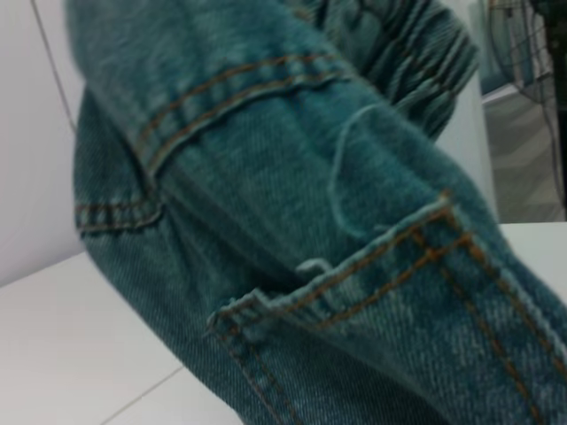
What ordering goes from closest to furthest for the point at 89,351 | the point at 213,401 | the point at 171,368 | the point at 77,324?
the point at 213,401 → the point at 171,368 → the point at 89,351 → the point at 77,324

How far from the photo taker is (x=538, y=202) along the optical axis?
214.3 centimetres

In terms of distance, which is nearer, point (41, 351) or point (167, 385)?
point (167, 385)

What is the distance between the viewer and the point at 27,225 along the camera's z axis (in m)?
0.952

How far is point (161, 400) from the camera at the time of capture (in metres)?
0.427

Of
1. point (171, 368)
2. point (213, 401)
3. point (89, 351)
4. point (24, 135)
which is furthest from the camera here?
point (24, 135)

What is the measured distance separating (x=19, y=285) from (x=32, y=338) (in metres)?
0.317

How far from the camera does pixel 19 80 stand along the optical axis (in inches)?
37.25

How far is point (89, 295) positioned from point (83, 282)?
0.085 meters

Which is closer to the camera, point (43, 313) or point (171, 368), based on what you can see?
point (171, 368)

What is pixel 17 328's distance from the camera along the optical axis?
69.8 cm

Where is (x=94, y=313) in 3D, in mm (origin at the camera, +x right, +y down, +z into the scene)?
(-228, 122, 676)

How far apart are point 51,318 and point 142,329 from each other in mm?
190

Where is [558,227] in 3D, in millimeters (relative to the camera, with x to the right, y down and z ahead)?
(288, 12, 560)

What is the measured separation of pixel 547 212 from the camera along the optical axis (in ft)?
6.584

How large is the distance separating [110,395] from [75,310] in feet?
0.915

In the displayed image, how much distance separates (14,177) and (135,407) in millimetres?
650

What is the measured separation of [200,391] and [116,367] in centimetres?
12.3

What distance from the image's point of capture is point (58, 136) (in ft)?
3.292

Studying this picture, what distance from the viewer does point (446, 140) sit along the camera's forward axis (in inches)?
26.27

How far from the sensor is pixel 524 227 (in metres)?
0.584

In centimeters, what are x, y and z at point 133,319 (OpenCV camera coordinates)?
(-16.5, 11.8, 62.0)

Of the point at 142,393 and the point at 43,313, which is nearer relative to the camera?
the point at 142,393
